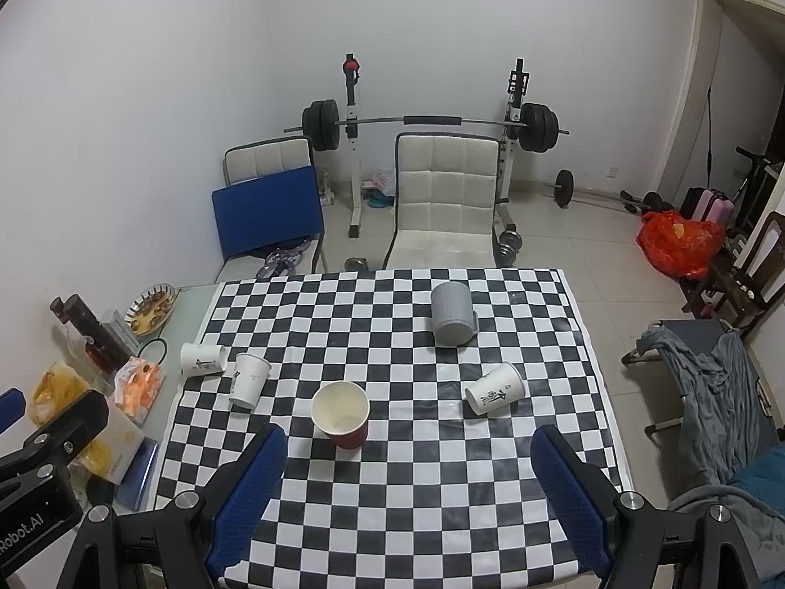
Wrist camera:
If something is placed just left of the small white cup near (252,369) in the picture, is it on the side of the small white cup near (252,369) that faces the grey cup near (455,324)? no
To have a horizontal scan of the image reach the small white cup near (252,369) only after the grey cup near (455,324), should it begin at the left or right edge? right
